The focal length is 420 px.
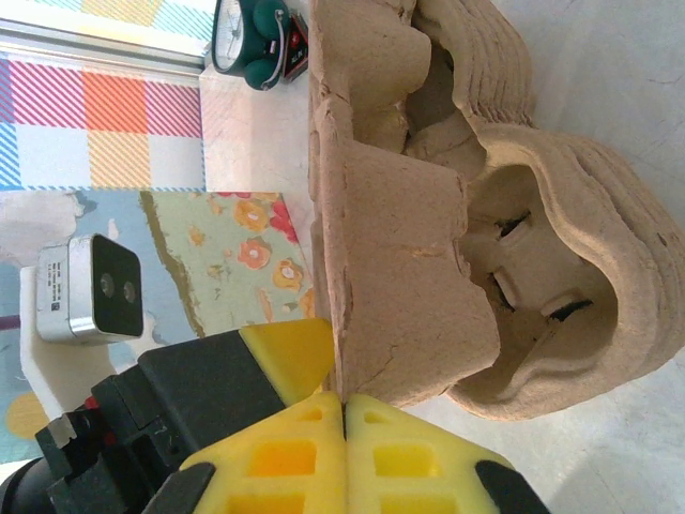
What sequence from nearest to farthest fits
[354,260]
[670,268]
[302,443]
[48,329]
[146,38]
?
[302,443] < [354,260] < [670,268] < [48,329] < [146,38]

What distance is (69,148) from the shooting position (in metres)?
0.630

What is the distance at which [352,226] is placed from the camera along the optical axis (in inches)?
4.23

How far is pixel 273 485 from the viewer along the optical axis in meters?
0.058

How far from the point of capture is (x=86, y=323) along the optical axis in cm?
15.9

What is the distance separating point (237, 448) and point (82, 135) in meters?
0.718

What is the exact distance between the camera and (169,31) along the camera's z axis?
2.011 feet

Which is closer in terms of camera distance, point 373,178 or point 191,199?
point 373,178

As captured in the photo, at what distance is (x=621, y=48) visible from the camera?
0.623 ft

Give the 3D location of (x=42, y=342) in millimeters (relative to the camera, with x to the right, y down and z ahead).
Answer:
(-113, 32, 160)

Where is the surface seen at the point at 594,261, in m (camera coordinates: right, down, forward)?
(0.080, 0.001, 0.130)

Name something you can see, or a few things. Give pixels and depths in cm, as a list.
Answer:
- top carrier [396, 257]: 11.3 cm

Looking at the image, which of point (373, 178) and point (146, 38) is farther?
point (146, 38)

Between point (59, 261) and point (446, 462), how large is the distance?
165mm

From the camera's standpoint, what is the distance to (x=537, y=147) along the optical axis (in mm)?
141

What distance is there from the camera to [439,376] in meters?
0.111

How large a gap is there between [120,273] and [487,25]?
0.187 metres

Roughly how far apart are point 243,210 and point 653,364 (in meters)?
0.369
